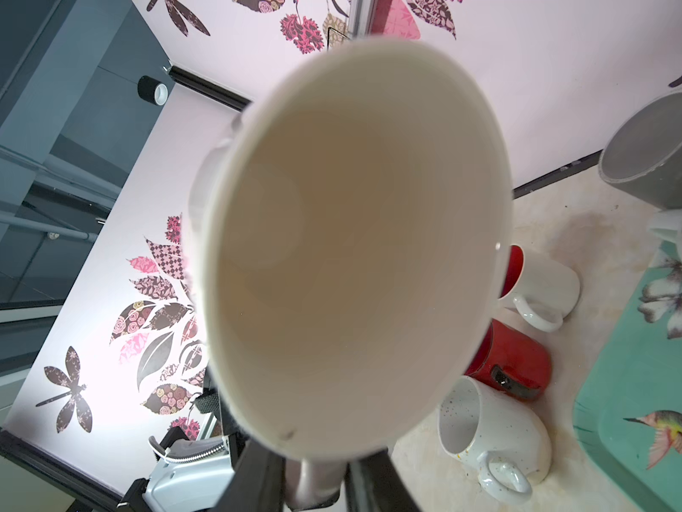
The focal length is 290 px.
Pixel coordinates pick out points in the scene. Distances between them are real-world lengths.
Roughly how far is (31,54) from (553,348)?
2628mm

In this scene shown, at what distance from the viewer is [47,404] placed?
27.59 inches

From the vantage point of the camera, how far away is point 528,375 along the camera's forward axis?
1.277ft

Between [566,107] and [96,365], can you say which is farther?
[96,365]

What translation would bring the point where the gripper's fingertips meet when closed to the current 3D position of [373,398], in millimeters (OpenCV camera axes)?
(17, -11, -16)

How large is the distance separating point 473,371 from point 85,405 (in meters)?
0.931

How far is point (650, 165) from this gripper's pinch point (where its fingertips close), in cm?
31.3

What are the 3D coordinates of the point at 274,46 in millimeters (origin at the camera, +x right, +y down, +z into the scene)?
(-137, -400, 564)

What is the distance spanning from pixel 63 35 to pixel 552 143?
2482 millimetres

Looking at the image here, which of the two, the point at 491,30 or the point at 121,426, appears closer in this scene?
the point at 491,30

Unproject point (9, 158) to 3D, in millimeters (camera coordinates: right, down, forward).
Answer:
(-1989, -545, 1521)

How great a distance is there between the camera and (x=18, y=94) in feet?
4.741

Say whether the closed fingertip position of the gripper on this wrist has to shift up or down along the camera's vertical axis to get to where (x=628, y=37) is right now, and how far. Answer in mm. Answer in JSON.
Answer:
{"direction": "up", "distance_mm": 279}

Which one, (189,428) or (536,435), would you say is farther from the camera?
(189,428)

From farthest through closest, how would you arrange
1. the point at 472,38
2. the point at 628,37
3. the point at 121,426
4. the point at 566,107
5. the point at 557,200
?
the point at 121,426, the point at 557,200, the point at 566,107, the point at 472,38, the point at 628,37

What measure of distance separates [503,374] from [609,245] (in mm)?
208

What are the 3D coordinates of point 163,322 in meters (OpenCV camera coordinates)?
(-0.489, 0.168, 0.750)

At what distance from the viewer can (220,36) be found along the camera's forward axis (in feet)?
1.944

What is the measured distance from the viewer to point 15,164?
5.131ft

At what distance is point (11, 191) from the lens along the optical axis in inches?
63.16

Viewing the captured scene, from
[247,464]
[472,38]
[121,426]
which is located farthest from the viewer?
[121,426]

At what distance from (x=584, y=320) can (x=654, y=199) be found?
0.177 metres

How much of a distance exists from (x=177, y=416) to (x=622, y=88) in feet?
3.456

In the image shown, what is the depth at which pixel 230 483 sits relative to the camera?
2.37 inches

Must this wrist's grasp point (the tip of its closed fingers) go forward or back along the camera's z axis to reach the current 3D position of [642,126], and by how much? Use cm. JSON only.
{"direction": "forward", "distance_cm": 17.2}

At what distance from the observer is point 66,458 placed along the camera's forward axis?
0.698m

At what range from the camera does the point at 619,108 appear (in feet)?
1.387
